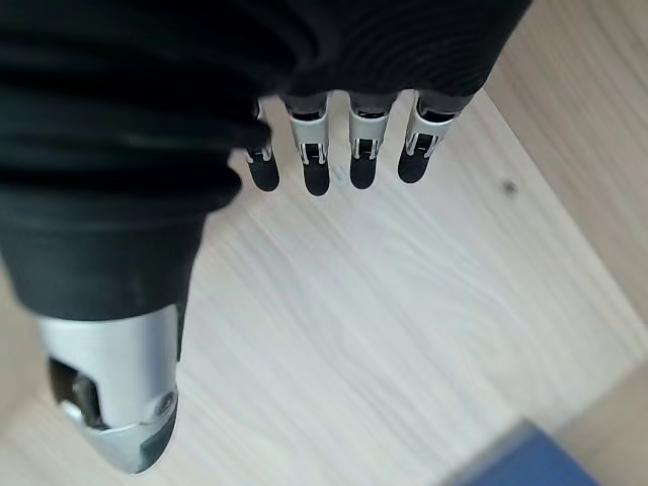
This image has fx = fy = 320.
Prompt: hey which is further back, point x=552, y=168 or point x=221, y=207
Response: Farther: point x=552, y=168

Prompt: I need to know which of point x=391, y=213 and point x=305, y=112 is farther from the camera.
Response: point x=391, y=213

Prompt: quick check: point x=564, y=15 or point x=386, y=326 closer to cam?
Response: Should be point x=564, y=15.

